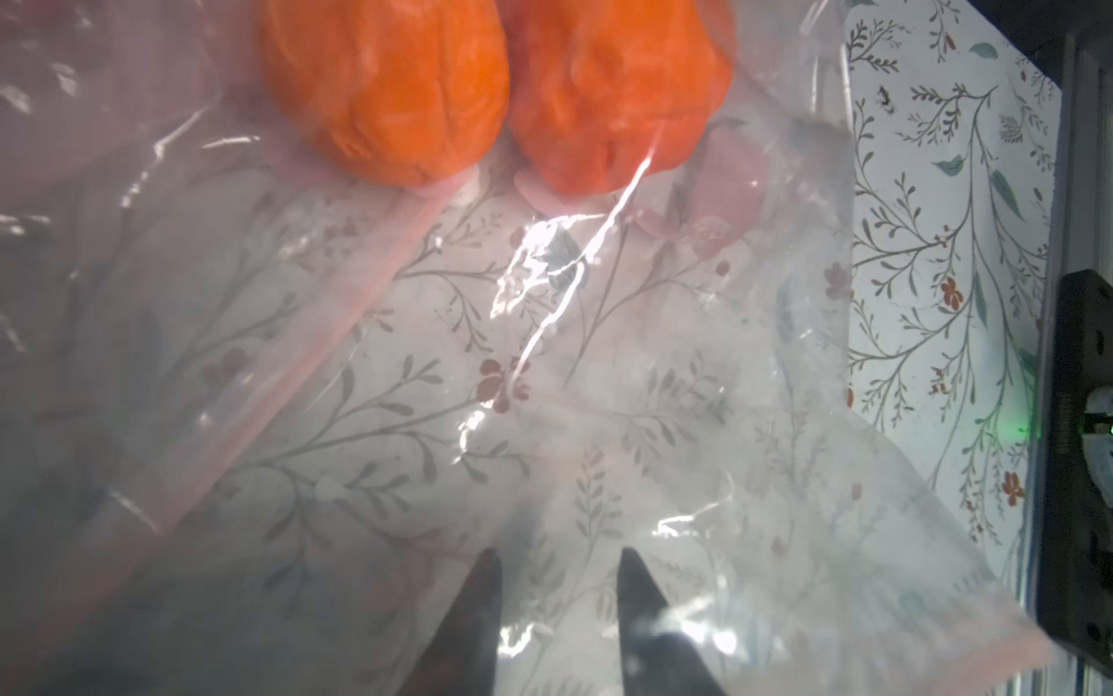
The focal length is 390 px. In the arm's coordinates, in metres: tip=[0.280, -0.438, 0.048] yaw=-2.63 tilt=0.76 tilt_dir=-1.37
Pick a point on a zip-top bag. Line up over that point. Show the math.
Zip-top bag: pixel (632, 392)
Where the gripper would land: (530, 541)
Error right in the picture ≈ 0.038 m
Error up in the picture ≈ 0.045 m
Picture right, in the arm's axes = (cos(yaw), sin(yaw)) = (cos(-2.63), sin(-2.63)) = (-0.872, -0.490)
Picture up, in the arm's axes = (-sin(yaw), cos(yaw)) = (0.490, -0.872)
Move = error right × picture right + error up × picture up = 0.038 × (-0.872, -0.490) + 0.045 × (0.490, -0.872) = (-0.011, -0.058) m
Goal = tip + move = (0.280, -0.438) + (-0.011, -0.058) = (0.269, -0.496) m
Distance to move = √((-0.011)² + (-0.058)²) = 0.059 m
Lined up before the move (within 0.02 m)? 0.059 ≥ 0.02, so no
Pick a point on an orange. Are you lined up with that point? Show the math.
Orange: pixel (386, 90)
Where the gripper would land: (530, 541)
Error right in the picture ≈ -0.045 m
Error up in the picture ≈ 0.099 m
Picture right, in the arm's axes = (cos(yaw), sin(yaw)) = (cos(-2.63), sin(-2.63)) = (-0.872, -0.490)
Picture up, in the arm's axes = (-sin(yaw), cos(yaw)) = (0.490, -0.872)
Move = error right × picture right + error up × picture up = -0.045 × (-0.872, -0.490) + 0.099 × (0.490, -0.872) = (0.088, -0.064) m
Goal = tip + move = (0.280, -0.438) + (0.088, -0.064) = (0.368, -0.502) m
Distance to move = √(0.088² + (-0.064)²) = 0.109 m
Lined up (within 0.02 m)? 0.109 ≥ 0.02, so no
